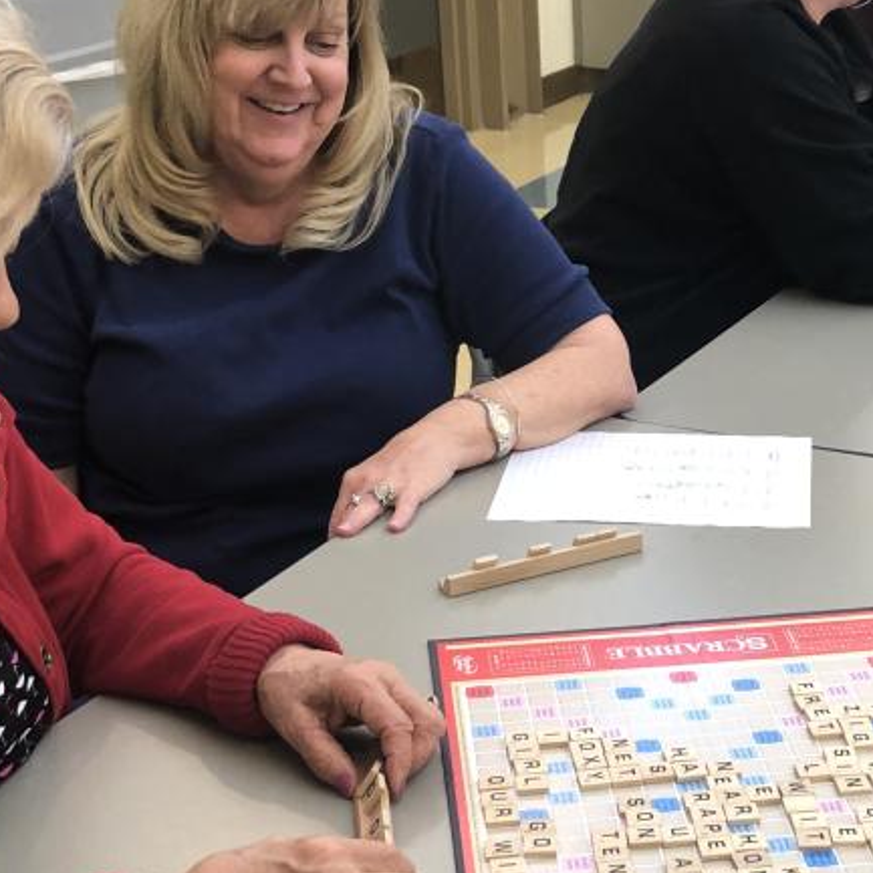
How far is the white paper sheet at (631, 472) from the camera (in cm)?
188.2
